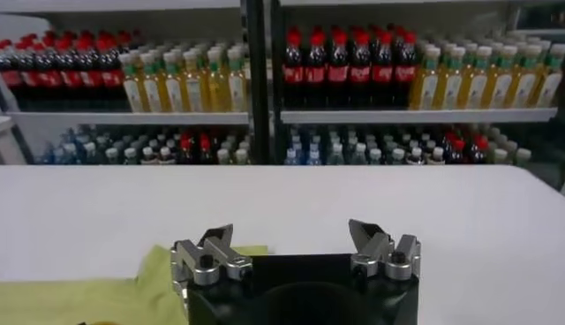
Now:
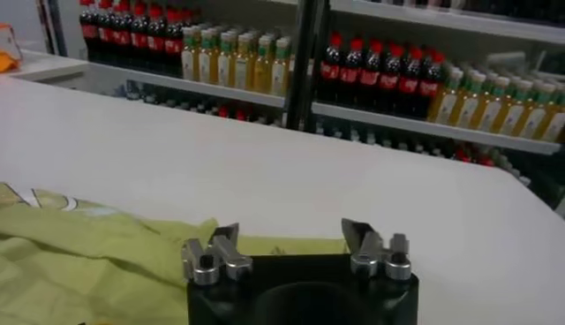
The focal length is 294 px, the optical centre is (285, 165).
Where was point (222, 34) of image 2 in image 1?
[164, 55]
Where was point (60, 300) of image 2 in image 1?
out of view
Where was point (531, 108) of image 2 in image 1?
[520, 74]
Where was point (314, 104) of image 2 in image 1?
[283, 113]
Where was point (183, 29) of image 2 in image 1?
[120, 57]
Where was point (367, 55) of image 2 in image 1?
[332, 48]
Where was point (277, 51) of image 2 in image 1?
[230, 63]
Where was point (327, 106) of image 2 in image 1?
[298, 113]
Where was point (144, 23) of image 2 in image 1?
[74, 57]
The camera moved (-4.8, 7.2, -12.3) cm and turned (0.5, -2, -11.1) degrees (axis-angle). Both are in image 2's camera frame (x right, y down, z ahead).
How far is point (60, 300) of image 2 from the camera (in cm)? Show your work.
In image 1: out of view, so can't triangulate
Estimated depth ≈ 24.3 cm
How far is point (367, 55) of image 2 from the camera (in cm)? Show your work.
In image 1: (332, 48)
Lens distortion: small
Corrected for the turn = (332, 48) rotated by (-0.5, 2, 11.1) degrees = (364, 62)
Shift in y = 62 - 55 = 7 px, too small to triangulate
Estimated depth ≈ 103.9 cm
